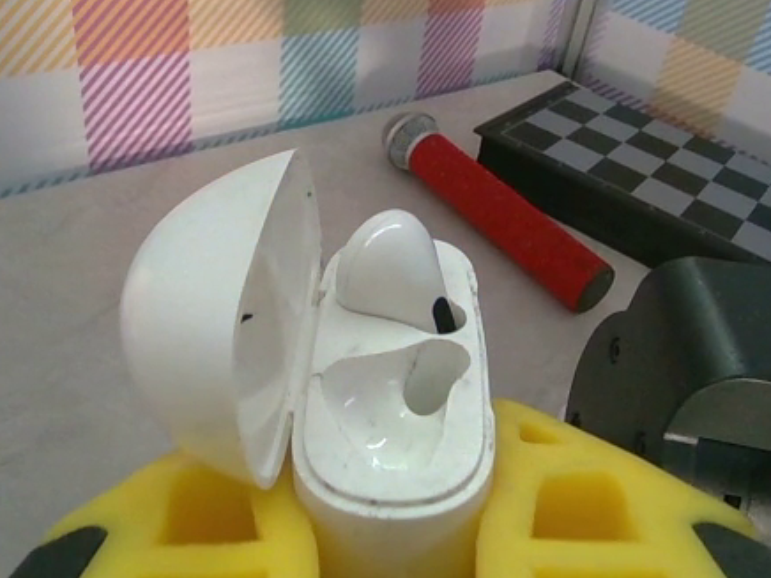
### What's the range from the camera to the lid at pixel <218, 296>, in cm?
6.1 cm

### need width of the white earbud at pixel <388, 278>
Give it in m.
0.013 m

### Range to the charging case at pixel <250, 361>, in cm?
6.2 cm

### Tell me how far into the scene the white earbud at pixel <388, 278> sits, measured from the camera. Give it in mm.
82 mm

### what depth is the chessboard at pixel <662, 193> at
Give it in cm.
55.0 cm

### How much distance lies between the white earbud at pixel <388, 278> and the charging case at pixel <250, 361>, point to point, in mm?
24 mm

